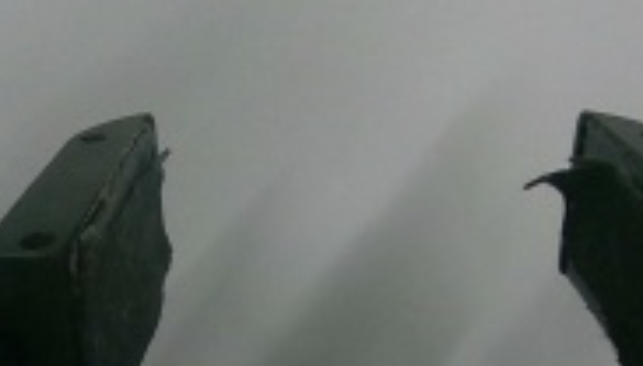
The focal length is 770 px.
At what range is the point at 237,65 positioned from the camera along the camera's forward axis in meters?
0.129

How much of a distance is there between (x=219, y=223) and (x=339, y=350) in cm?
2.7

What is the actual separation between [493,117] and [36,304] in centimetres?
8.7

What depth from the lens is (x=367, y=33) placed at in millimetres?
134

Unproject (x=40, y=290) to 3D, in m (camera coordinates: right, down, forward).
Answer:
(-0.026, 0.010, 0.069)

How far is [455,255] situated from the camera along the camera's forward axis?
12.5 centimetres

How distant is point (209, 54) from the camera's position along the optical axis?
0.129 meters

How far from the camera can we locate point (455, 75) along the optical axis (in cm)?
13.4

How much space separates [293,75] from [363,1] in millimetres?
20

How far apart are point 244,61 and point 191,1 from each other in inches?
0.57

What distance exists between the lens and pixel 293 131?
12.7 cm

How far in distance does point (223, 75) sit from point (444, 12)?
1.64 inches

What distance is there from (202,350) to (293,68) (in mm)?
49

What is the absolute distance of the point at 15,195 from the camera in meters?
0.119

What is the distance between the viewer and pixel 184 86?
0.127m

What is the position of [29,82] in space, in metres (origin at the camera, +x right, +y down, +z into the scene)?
(-0.048, -0.016, 0.124)

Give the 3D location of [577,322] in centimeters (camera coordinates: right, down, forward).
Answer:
(4.2, 2.3, 12.5)

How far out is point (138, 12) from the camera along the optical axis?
0.130 metres
